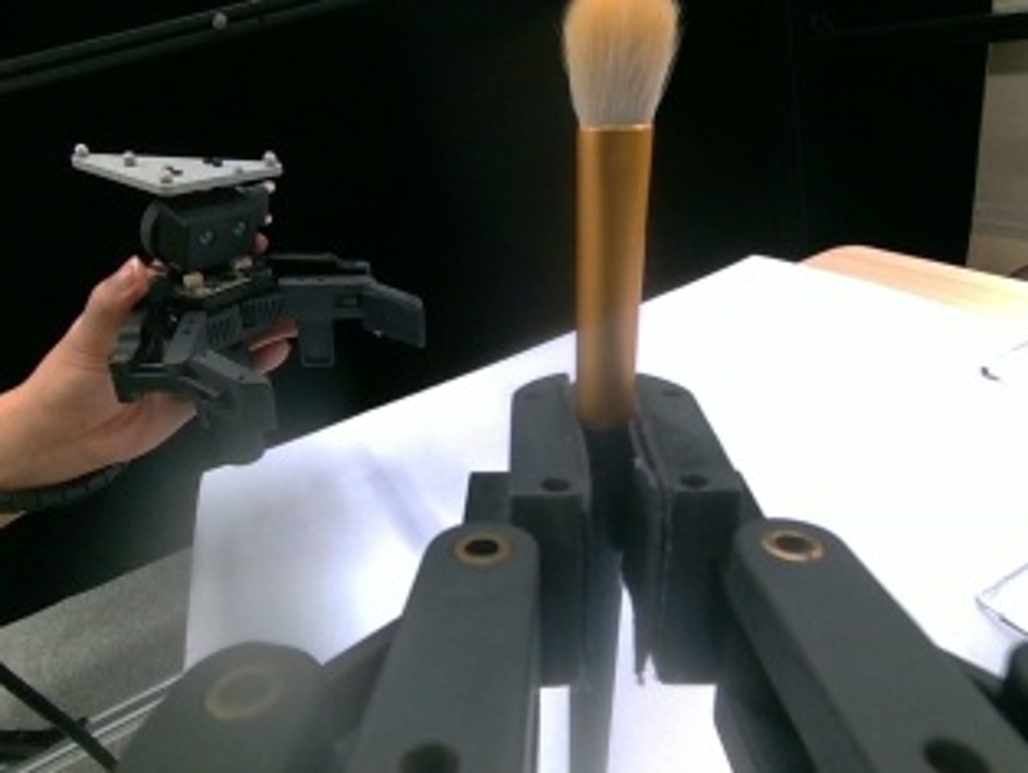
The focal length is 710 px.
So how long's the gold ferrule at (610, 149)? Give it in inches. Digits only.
1.5
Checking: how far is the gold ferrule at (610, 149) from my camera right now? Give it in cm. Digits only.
7.9
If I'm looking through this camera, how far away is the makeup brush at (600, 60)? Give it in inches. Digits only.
3.0
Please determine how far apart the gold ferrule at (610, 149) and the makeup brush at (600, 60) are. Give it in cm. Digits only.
0.9
